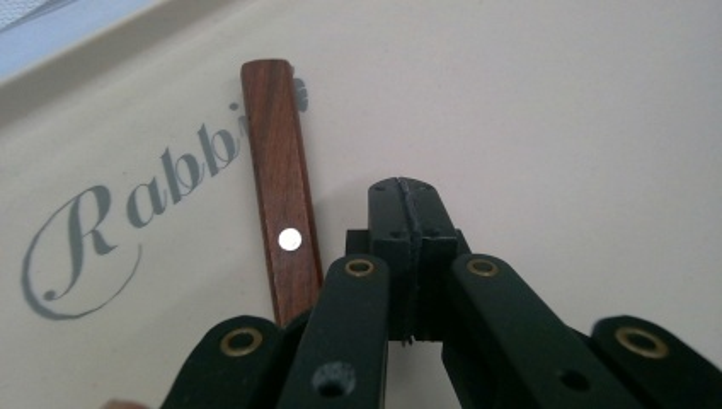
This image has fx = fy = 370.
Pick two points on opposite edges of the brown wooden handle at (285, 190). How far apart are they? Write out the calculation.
Physical span: about 1.5 cm
Endpoints: (257, 194), (309, 187)
Apparent span = sqrt((309 - 257)^2 + (194 - 187)^2) = 52 px
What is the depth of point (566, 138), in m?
0.136
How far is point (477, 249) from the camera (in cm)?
11.5
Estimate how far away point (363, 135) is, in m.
0.125
